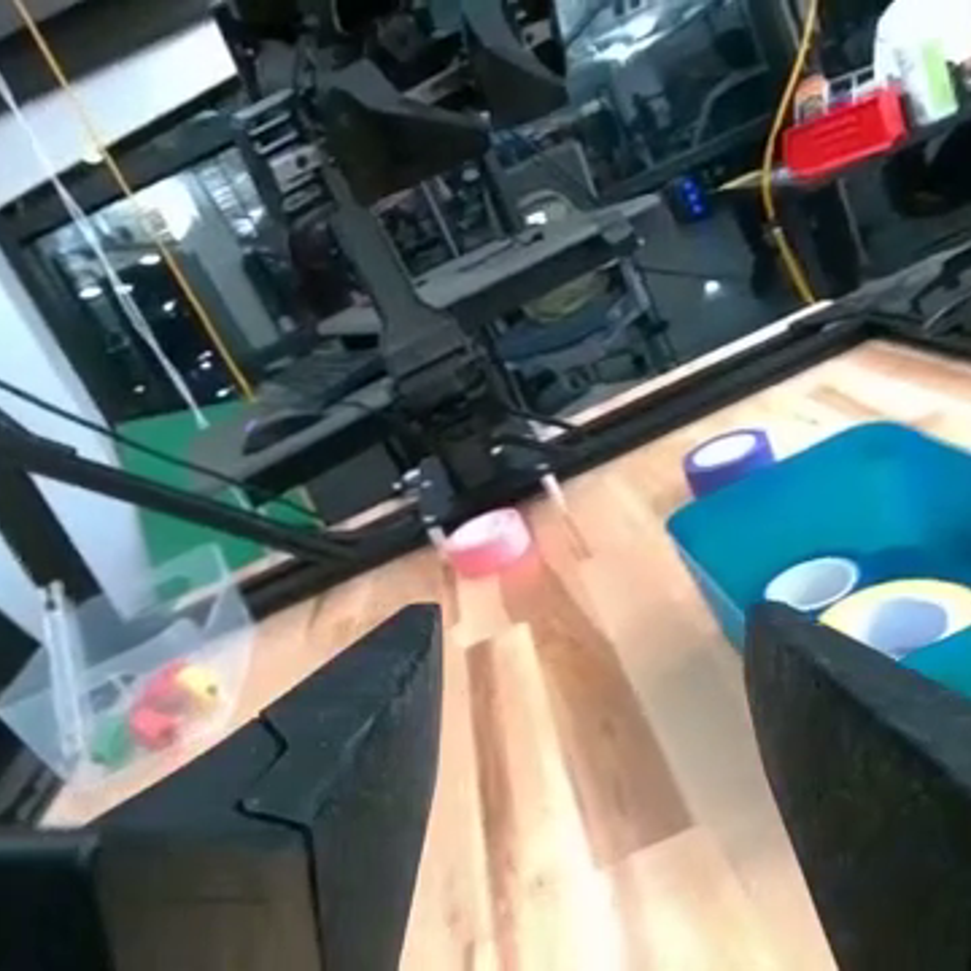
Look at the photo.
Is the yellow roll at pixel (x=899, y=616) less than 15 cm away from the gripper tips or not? No.
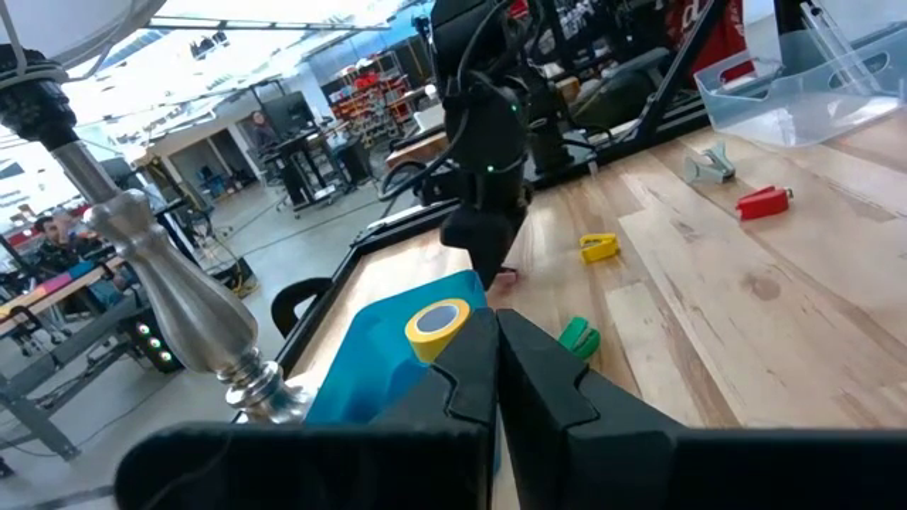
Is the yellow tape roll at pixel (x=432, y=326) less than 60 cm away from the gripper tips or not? Yes.
